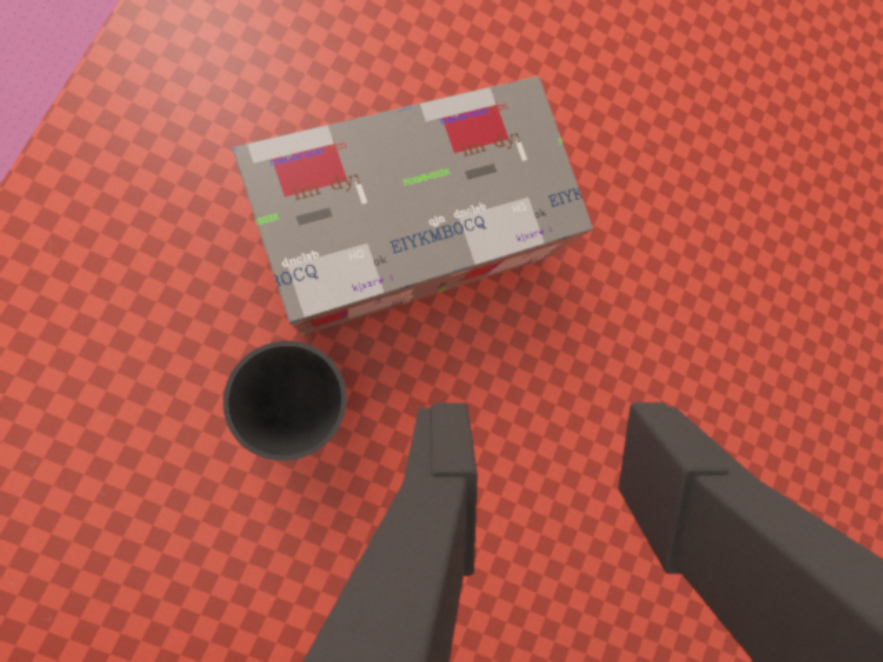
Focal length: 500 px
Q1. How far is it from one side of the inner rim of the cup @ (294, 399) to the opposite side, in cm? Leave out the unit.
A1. 5.7

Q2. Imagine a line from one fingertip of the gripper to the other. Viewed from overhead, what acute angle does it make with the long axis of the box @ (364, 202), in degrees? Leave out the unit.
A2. 19

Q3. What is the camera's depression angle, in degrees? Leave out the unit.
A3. 78

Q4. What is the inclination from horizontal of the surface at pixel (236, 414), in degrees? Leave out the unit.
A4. 87

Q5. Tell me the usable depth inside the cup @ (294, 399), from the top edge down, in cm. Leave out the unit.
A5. 6.7

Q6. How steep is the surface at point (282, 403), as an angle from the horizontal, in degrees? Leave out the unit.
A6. 0

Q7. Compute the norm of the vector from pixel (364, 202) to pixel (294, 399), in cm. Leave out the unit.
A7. 13.8

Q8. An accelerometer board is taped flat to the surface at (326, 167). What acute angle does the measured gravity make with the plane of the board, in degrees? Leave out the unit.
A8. 90

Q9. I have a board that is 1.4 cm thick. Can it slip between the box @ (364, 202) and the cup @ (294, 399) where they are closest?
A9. No.

